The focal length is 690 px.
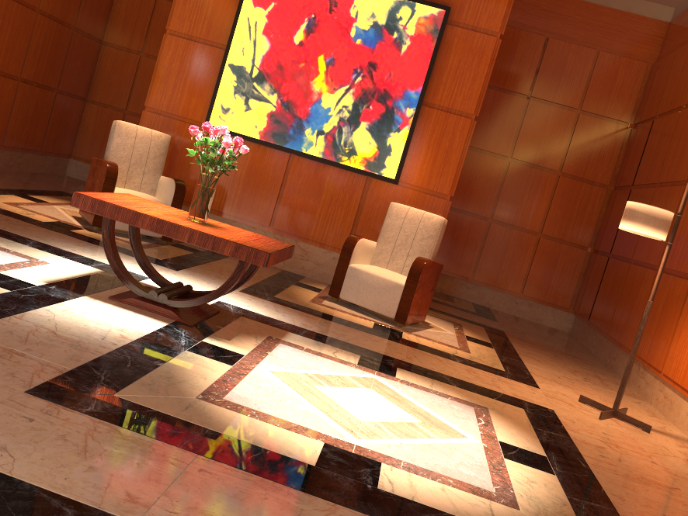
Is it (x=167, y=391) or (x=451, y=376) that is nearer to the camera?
(x=167, y=391)

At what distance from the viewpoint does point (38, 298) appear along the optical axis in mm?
3497

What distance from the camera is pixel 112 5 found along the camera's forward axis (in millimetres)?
9032

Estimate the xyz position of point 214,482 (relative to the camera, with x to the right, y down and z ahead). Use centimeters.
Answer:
(-40, 70, 219)

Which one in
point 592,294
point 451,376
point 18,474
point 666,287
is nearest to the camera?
point 18,474

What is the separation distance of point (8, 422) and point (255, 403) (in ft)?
3.45

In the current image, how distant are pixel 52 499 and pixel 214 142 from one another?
2.50 meters

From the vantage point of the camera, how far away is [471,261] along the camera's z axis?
876cm

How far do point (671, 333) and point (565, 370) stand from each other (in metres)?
0.92

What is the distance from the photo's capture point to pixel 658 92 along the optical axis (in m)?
7.78

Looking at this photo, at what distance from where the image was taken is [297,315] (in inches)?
195

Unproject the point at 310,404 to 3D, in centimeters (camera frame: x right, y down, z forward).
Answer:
(-15, 67, 317)

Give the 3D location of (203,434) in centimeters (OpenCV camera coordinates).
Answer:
(-50, 64, 250)

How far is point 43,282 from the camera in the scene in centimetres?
380

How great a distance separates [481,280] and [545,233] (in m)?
0.98

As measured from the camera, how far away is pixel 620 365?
260 inches

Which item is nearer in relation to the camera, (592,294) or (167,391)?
(167,391)

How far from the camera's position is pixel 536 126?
854cm

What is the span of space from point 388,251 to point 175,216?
8.35 ft

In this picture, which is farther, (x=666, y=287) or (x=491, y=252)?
(x=491, y=252)

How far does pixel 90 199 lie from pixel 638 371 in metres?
4.80

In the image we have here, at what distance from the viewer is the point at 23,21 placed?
737 cm

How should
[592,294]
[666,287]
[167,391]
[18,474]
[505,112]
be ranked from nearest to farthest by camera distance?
[18,474]
[167,391]
[666,287]
[592,294]
[505,112]
